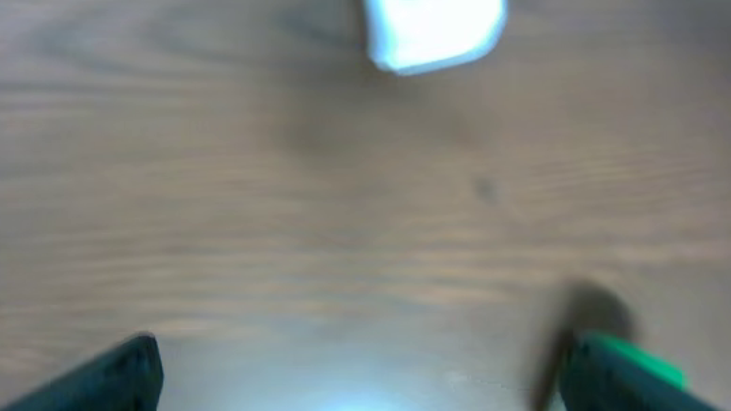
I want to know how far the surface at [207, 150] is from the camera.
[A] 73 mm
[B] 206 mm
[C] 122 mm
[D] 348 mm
[D] 348 mm
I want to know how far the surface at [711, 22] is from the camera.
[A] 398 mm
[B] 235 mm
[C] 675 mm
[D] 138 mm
[A] 398 mm
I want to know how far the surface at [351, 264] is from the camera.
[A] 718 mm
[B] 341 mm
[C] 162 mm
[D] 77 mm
[B] 341 mm
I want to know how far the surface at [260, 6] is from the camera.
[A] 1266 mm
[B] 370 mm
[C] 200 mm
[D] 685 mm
[B] 370 mm
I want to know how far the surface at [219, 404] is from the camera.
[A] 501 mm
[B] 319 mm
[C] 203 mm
[B] 319 mm
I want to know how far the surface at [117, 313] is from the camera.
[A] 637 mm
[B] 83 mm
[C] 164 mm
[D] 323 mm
[D] 323 mm
